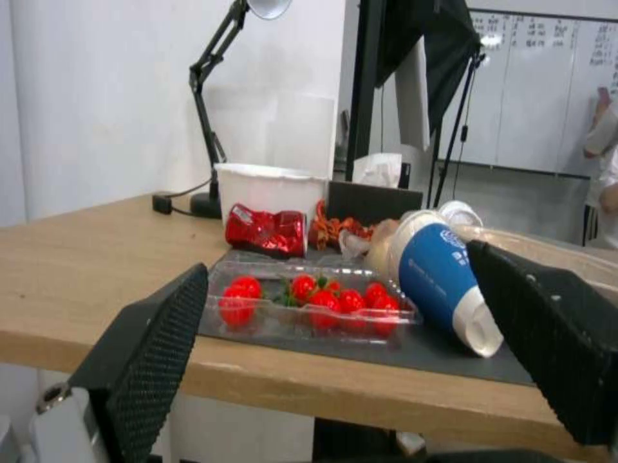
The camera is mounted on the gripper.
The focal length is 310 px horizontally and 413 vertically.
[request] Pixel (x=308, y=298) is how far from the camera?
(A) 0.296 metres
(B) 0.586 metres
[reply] A
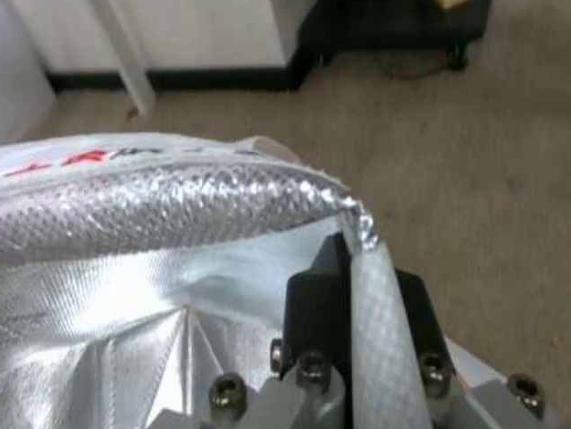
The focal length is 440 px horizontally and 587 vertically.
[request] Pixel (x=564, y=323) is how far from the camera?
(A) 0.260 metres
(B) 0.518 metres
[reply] B
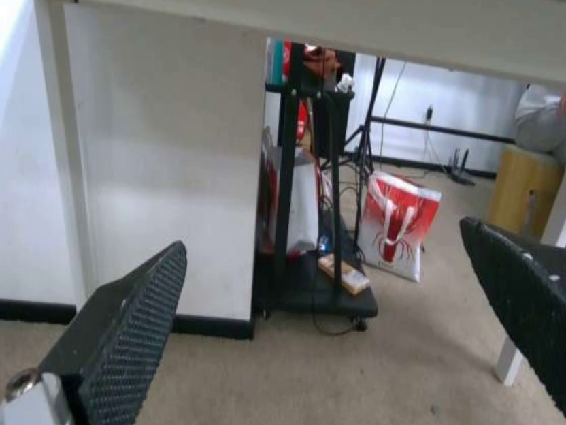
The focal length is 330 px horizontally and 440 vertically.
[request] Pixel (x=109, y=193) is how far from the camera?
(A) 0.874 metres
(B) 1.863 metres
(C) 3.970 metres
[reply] A
